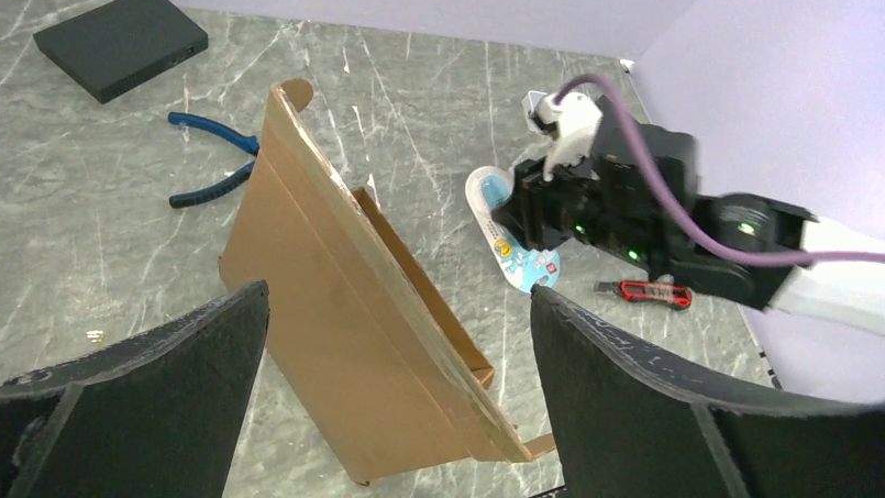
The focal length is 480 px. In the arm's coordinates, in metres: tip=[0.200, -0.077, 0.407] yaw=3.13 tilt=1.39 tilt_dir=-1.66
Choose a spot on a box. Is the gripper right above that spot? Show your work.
Box: at (378, 357)
Spot straight below the gripper: (269, 427)
Offset right in the image ≈ 0.049 m
Offset up in the image ≈ 0.027 m
Image right, in the arm's axes = (cos(yaw), sin(yaw)) = (cos(3.13), sin(3.13)) = (-1.000, 0.012)
Image up, in the arm's axes = (-sin(yaw), cos(yaw)) = (-0.012, -1.000)
Move = offset right · image right + offset up · image up = 0.049 · (-1.000, 0.012) + 0.027 · (-0.012, -1.000) = (-0.049, -0.026) m
Target = tip + move = (0.200, -0.077) + (-0.049, -0.026) = (0.151, -0.103) m
Distance to move = √((-0.049)² + (-0.026)²) = 0.055 m
Lined up (within 0.02 m)? 0.055 ≥ 0.02, so no
